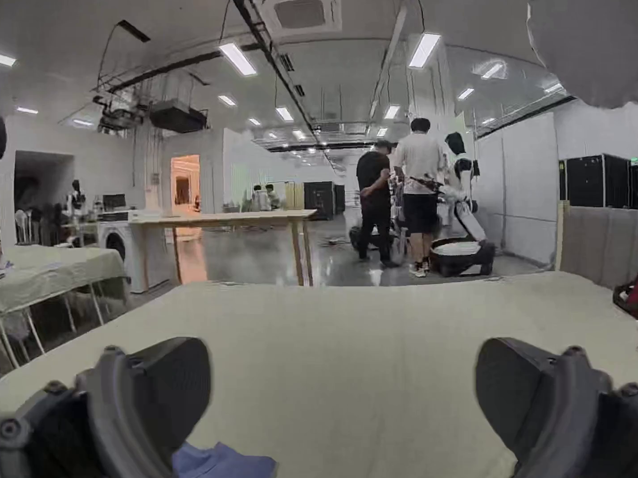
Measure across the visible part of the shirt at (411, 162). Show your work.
Real size ≈ 54.7 cm
Edge pixels: (393, 162), (442, 163)
Size in pixels = √((442 - 393)² + (163 - 162)²) = 49 px
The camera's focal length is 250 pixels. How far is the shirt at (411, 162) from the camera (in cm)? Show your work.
Depth = focal length · real size / size in pixels = 250 · 54.7 / 49 = 279.1 cm
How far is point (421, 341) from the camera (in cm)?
63.9
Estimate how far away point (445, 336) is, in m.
0.64
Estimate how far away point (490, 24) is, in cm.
409.9
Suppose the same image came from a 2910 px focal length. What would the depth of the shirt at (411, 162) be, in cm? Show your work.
Depth = focal length · real size / size in pixels = 2910 · 54.7 / 49 = 3248.5 cm
